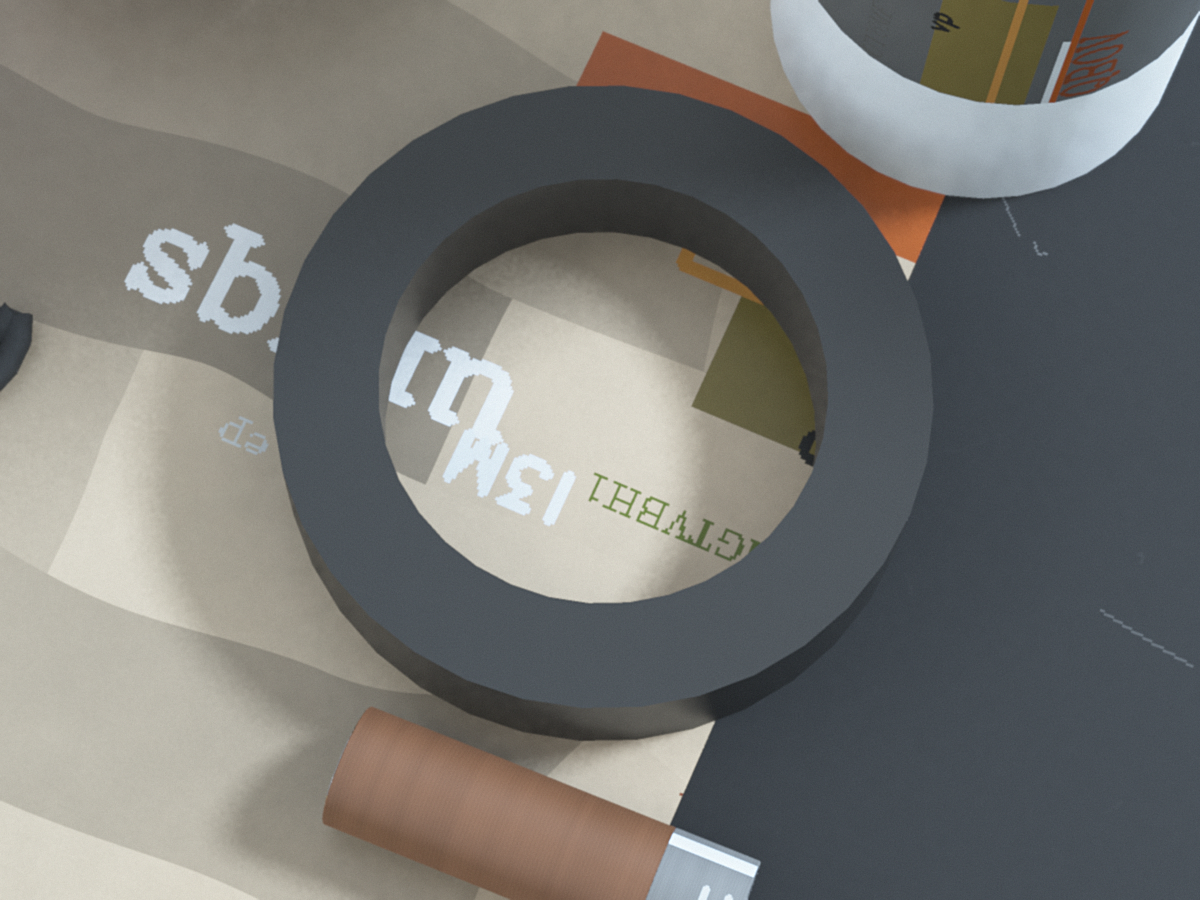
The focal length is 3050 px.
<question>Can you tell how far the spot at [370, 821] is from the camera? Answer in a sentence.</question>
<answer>Seen from the camera, the spot at [370, 821] lies at a depth of 49.7 cm.</answer>
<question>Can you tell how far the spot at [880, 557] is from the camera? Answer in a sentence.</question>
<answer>Seen from the camera, the spot at [880, 557] lies at a depth of 50.5 cm.</answer>
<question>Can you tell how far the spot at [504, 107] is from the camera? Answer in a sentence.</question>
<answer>Seen from the camera, the spot at [504, 107] lies at a depth of 53.0 cm.</answer>
